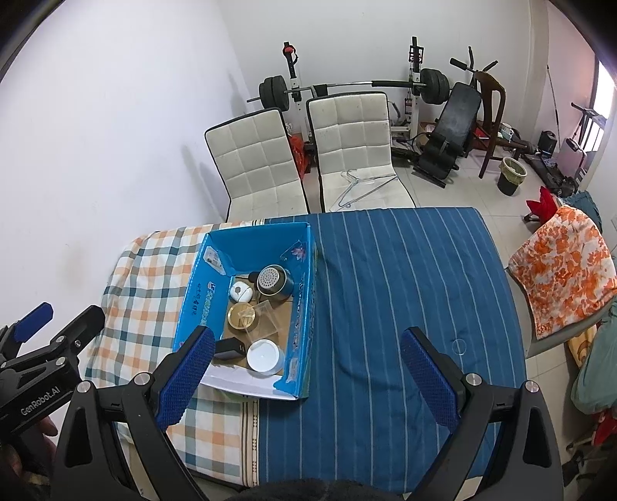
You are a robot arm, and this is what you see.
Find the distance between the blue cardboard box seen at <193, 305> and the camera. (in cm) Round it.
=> 45 centimeters.
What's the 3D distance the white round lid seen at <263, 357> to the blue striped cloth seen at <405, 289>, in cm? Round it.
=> 33 centimeters.
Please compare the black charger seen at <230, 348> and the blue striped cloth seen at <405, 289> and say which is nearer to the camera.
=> The black charger.
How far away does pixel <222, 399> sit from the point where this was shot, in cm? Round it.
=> 42 centimeters.
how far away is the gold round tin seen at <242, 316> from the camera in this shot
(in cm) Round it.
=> 49 centimeters.
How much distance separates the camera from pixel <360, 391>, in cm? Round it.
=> 39 centimeters.
